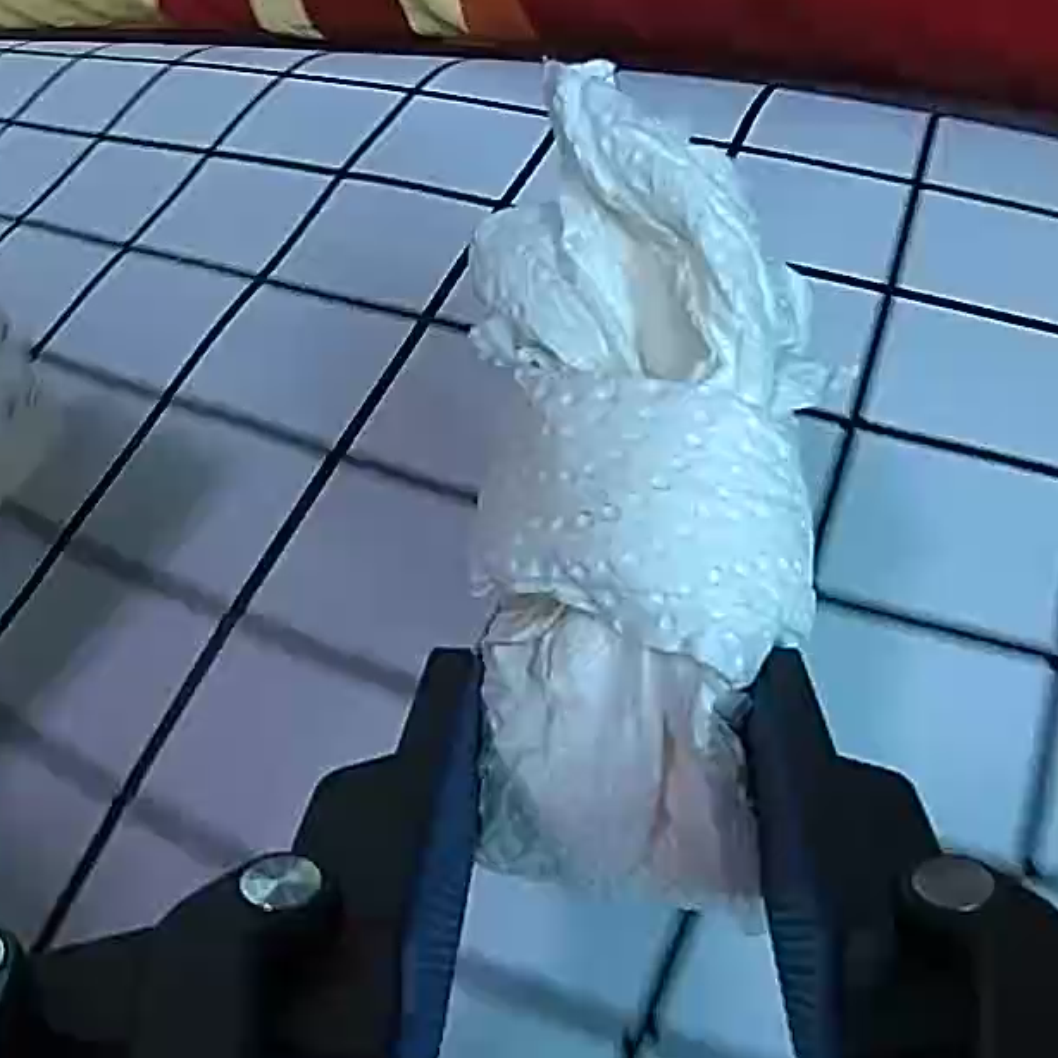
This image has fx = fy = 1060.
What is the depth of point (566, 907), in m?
0.140
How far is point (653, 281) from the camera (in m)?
0.122
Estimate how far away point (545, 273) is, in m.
0.129
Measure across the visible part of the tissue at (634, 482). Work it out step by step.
Real span ≈ 3.8 cm
Opposite edges: (485, 485), (803, 479)
Span in pixels = sqrt((803 - 485)^2 + (485 - 479)^2) = 318 px
